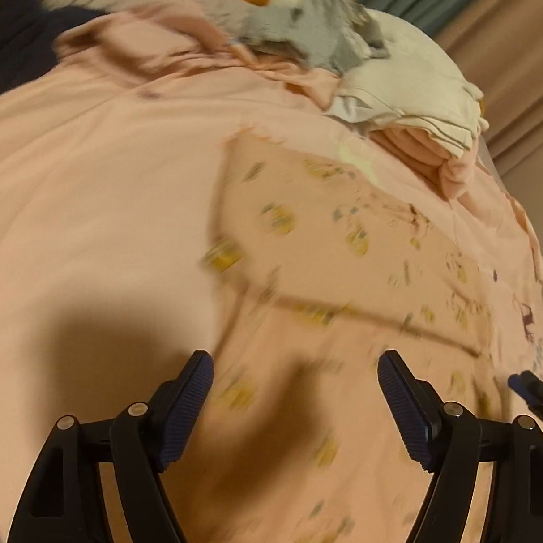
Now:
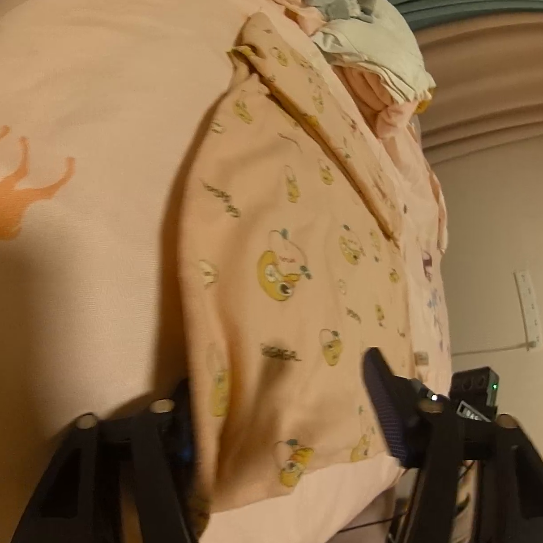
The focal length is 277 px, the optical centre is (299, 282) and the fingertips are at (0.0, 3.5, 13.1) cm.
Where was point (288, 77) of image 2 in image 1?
[300, 247]
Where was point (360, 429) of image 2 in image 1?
out of view
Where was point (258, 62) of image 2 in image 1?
[243, 271]
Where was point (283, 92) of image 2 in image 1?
[294, 297]
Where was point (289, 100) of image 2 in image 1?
[307, 301]
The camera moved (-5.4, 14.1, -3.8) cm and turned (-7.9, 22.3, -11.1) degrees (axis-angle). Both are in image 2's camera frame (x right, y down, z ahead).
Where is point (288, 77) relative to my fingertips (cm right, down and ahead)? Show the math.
Match in image 1: (300, 247)
Lens distortion: too large to triangulate
Estimated depth ≈ 22.2 cm
Right of the camera ≈ -1.0 cm
Down from the camera ≈ -20.6 cm
From the fingertips = (right, down, depth) - fingertips = (-1.0, -20.6, 22.2) - (0.0, 3.5, 13.1) = (-1.0, -24.1, 9.1) cm
If I closed now, would that point be between the fingertips? no
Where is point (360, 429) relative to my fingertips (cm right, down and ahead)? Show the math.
Match in image 1: out of view, so can't triangulate
Estimated depth ≈ 18.5 cm
Right of the camera ≈ 4.6 cm
Down from the camera ≈ 11.2 cm
From the fingertips = (right, down, depth) - fingertips = (4.6, 11.2, 18.5) - (0.0, 3.5, 13.1) = (4.6, 7.7, 5.4) cm
If I closed now, would that point be between the fingertips? no
